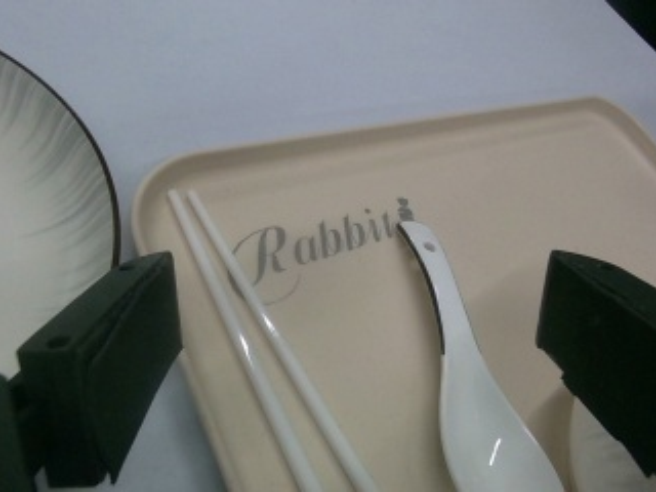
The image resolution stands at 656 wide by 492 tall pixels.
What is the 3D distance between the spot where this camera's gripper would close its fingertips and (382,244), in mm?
95

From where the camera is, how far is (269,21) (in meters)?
0.26

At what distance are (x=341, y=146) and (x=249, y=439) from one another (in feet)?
0.47

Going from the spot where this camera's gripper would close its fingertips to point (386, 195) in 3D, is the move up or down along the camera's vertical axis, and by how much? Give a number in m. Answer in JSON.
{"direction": "up", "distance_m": 0.032}

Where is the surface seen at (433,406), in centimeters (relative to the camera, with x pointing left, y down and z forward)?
(-4.2, 6.4, 17.6)

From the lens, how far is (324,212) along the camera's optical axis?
20.3 centimetres

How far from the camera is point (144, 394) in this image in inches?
2.96

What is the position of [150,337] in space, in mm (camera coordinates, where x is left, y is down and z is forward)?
(32, 16, 78)

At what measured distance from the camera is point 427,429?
17.0cm

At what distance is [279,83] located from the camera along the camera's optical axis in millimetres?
239

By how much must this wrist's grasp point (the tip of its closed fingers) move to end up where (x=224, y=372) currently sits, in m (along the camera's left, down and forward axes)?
(0.042, 0.036, 0.037)

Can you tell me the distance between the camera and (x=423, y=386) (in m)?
0.18

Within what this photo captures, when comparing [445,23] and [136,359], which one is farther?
[445,23]

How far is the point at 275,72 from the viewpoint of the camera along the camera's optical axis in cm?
24.2

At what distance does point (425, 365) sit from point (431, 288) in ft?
0.11

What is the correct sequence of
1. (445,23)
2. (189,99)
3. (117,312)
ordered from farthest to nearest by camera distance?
1. (445,23)
2. (189,99)
3. (117,312)

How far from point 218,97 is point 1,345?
0.466ft

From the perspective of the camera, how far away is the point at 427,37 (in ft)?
1.06

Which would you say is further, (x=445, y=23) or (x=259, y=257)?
(x=445, y=23)

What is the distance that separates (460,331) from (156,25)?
8.28 inches

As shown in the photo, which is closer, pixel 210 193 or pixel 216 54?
pixel 210 193

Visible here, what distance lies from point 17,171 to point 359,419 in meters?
0.15

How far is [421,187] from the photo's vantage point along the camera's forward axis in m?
0.24

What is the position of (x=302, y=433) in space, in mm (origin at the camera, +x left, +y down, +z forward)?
(9, 64, 152)

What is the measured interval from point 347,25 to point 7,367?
10.52 inches

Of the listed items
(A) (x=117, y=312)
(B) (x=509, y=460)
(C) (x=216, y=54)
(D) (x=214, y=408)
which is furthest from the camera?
(C) (x=216, y=54)

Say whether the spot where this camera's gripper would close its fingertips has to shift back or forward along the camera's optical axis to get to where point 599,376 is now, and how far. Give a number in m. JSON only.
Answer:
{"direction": "back", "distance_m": 0.033}
